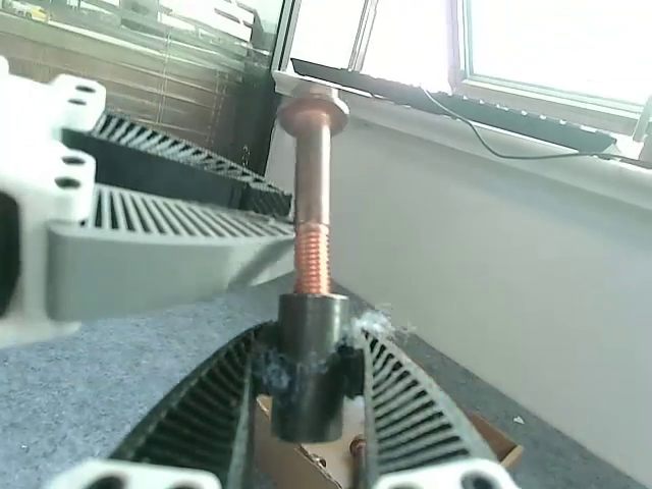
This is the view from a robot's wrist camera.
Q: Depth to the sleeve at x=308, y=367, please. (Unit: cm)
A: Roughly 10.4 cm from the viewpoint.
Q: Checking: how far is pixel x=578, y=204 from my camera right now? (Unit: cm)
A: About 44.9 cm.
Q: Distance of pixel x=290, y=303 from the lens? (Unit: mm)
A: About 112 mm.
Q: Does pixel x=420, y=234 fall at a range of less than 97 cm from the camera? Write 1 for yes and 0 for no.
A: 1
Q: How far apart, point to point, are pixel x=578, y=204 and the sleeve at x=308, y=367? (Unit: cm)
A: I get 42.6 cm.
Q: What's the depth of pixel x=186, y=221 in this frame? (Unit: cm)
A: 11.4 cm from the camera.
